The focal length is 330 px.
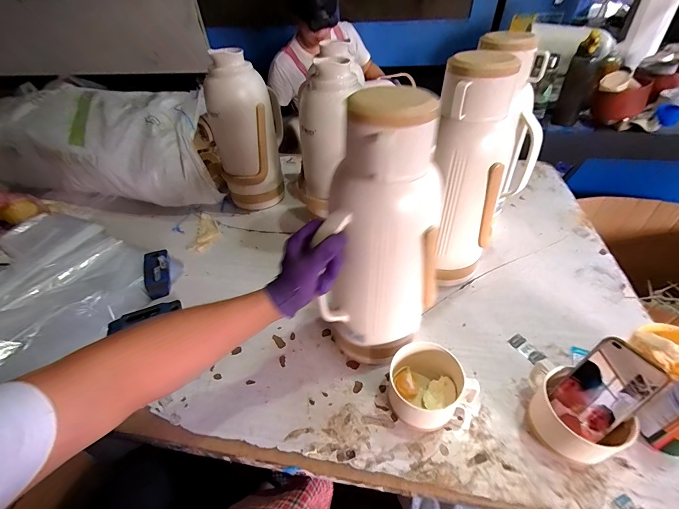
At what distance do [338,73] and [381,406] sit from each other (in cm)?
60.9

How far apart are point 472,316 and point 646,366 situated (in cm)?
26.6

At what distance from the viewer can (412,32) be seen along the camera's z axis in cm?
150.5

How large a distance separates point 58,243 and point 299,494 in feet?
2.71

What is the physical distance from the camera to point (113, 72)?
1.88 metres

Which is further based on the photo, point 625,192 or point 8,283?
point 625,192

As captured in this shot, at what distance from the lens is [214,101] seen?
0.73m

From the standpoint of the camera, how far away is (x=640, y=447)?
1.520 feet

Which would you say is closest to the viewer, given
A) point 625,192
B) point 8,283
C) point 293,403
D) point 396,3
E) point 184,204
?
point 293,403

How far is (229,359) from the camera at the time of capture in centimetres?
59.8

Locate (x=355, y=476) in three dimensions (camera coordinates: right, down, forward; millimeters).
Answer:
(22, 314, 465)

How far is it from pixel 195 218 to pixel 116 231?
0.729 feet

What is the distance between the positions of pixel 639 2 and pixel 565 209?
0.94m

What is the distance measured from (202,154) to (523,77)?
2.873 feet

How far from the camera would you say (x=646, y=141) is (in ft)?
3.29

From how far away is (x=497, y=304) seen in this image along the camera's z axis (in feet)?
2.21

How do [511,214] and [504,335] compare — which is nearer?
[504,335]

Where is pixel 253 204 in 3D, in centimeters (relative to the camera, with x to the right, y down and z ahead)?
(-24.9, -14.4, 95.4)

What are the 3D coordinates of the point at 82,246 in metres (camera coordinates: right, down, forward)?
(-0.634, -0.019, 0.812)

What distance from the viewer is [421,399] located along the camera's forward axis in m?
0.52

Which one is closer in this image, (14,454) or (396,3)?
(14,454)

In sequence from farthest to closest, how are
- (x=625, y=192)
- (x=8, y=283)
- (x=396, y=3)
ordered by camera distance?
(x=396, y=3) > (x=625, y=192) > (x=8, y=283)

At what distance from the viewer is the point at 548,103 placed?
3.648 ft
